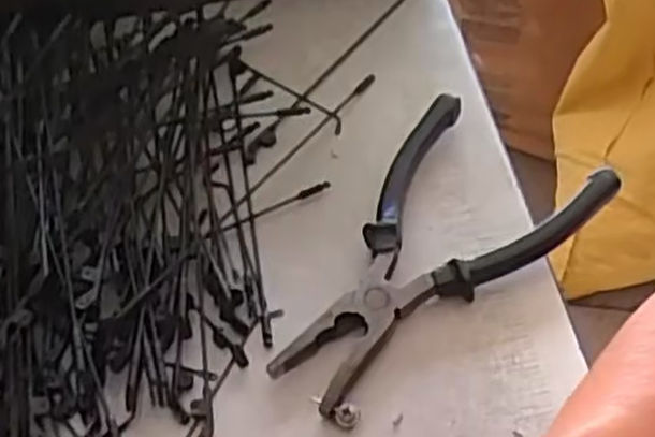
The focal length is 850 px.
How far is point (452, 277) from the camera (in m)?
0.377
